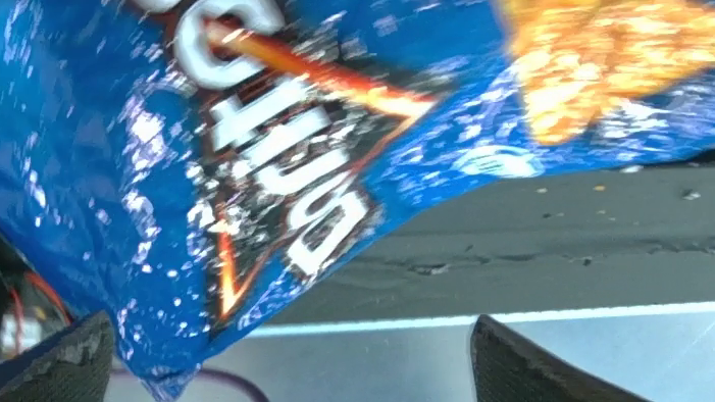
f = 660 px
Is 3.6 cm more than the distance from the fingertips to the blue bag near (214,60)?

no

